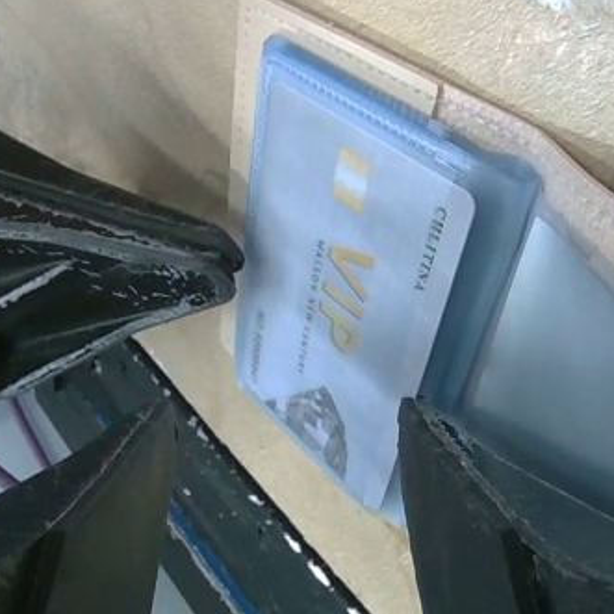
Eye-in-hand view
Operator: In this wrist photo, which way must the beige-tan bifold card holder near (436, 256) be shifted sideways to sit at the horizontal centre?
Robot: left
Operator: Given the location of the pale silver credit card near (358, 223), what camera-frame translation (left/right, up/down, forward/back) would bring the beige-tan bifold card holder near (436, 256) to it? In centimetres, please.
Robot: 1.2 left; 0.8 up; 1.4 forward
